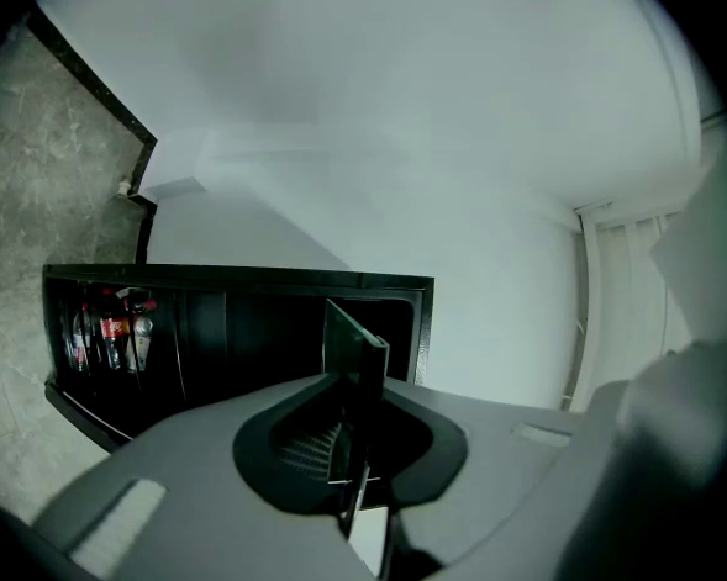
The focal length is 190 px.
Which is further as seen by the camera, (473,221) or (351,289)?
(473,221)

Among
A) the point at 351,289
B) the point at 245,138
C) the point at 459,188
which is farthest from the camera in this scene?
the point at 459,188

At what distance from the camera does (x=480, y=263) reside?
0.741 metres

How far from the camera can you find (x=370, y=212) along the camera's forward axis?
63.7cm

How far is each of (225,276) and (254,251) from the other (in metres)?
0.425

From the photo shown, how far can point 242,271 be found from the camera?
20.6 centimetres

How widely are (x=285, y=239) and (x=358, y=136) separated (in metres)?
0.495

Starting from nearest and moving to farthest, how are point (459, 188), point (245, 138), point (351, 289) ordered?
point (351, 289) → point (245, 138) → point (459, 188)

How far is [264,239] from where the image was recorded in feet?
1.865

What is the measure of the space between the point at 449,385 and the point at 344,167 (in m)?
0.963

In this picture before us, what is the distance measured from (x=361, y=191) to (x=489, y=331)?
80.2cm

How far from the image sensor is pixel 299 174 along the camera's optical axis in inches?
22.58

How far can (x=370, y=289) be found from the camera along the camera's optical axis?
0.235 m

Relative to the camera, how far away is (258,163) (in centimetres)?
53.5

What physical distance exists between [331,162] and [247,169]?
312mm

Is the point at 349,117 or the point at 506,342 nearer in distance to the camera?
the point at 349,117

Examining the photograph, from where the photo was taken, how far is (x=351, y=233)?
2.059 ft

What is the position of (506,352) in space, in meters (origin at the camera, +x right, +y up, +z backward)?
(0.710, -0.306, -0.786)

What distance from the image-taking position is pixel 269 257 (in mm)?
574

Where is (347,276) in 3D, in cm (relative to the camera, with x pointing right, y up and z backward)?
(-2.0, 1.7, -22.8)

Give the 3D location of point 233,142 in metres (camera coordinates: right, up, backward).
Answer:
(-0.489, 0.573, -0.501)

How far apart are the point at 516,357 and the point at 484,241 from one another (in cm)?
62.4

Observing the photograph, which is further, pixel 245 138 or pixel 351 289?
pixel 245 138
